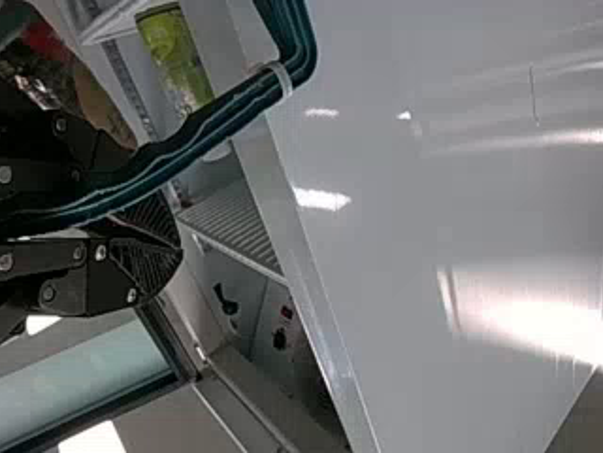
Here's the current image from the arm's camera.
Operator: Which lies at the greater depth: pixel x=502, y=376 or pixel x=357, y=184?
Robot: Pixel x=502, y=376.
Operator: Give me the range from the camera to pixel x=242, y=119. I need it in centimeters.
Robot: ~12.6 centimeters.
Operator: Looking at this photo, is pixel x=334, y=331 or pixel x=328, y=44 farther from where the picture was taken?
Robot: Pixel x=334, y=331.
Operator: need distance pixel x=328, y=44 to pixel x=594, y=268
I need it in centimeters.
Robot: ~65.8 centimeters.
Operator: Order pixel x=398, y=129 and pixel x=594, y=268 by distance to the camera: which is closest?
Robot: Pixel x=398, y=129.
